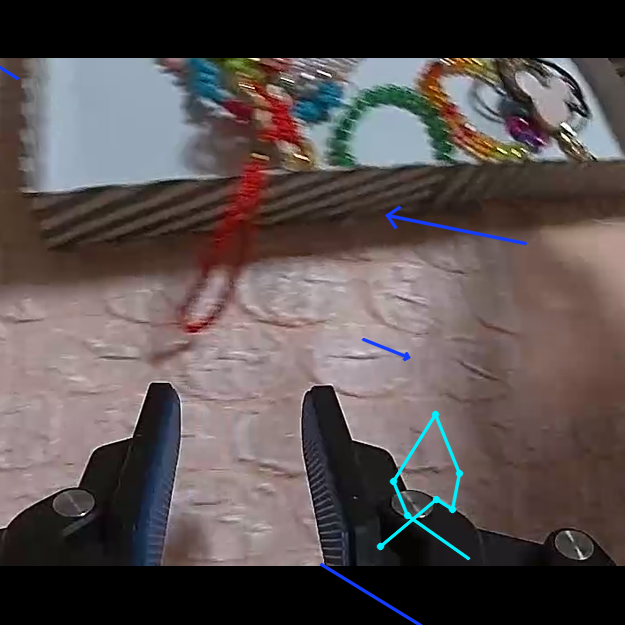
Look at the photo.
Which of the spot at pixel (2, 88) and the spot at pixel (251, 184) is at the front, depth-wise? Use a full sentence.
Out of the spot at pixel (2, 88) and the spot at pixel (251, 184), closest to the camera is the spot at pixel (251, 184).
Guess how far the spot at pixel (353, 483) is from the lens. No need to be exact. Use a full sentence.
In this image, the depth of the spot at pixel (353, 483) is roughly 8 cm.
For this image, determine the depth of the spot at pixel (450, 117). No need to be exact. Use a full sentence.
The camera is separated from the spot at pixel (450, 117) by 24 cm.
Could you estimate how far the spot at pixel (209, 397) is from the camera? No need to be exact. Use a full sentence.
From the viewpoint of this photo, the spot at pixel (209, 397) is 17 cm away.
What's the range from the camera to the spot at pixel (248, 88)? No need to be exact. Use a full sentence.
The camera sees the spot at pixel (248, 88) at a depth of 20 cm.
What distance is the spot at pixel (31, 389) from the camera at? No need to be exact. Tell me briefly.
The spot at pixel (31, 389) sits 16 cm from the camera.
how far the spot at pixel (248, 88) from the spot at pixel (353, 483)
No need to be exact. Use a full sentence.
The spot at pixel (248, 88) and the spot at pixel (353, 483) are 17 cm apart.
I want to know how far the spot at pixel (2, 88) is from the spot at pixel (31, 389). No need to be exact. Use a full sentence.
As the crow flies, the spot at pixel (2, 88) to the spot at pixel (31, 389) is 14 cm.
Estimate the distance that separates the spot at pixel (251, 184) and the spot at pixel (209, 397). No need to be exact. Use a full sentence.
A straight line from the spot at pixel (251, 184) to the spot at pixel (209, 397) would be 7 cm long.
